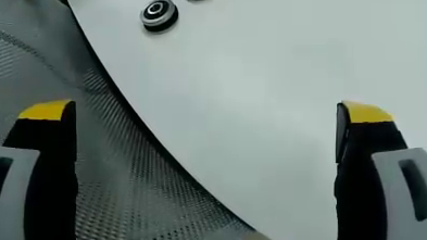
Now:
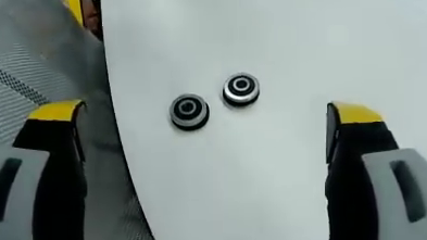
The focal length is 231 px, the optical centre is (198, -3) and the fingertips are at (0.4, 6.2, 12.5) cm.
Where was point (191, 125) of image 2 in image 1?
[162, 22]
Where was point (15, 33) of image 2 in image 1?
out of view
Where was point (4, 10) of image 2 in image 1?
out of view
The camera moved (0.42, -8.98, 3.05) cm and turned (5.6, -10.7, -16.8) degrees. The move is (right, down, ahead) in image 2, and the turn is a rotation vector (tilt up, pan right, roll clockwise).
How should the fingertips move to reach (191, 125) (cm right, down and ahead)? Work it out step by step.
In image 1: (162, 22)
Lens distortion: too large to triangulate
Estimated depth ≈ 21.5 cm
Right of the camera ≈ -0.7 cm
Down from the camera ≈ 13.4 cm
Offset = (right, down, depth) - fingertips = (-0.7, 13.4, 21.5) - (0.4, 6.2, 12.5) = (-1.1, 7.2, 9.0) cm
Between the fingers? no
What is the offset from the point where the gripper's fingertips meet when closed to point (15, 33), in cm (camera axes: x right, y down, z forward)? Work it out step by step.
In image 1: out of view, so can't triangulate
Estimated depth ≈ 20.4 cm
Right of the camera ≈ -21.4 cm
Down from the camera ≈ 4.2 cm
Offset = (right, down, depth) - fingertips = (-21.4, 4.2, 20.4) - (0.4, 6.2, 12.5) = (-21.8, -2.0, 7.9) cm
Between the fingers? no
